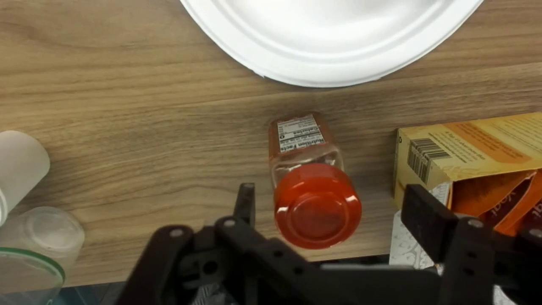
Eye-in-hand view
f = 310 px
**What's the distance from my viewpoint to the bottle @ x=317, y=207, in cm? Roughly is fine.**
15 cm

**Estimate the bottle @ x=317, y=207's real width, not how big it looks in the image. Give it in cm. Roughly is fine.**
4 cm

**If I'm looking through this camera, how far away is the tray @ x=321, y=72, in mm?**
210 mm

